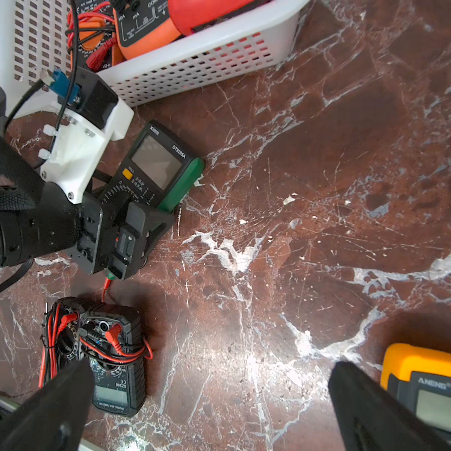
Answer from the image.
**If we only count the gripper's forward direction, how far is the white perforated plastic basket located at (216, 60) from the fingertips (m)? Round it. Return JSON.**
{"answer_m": 0.20}

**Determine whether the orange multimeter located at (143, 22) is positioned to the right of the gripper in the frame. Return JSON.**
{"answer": false}

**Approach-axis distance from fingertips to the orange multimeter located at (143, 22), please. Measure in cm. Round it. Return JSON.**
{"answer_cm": 22}

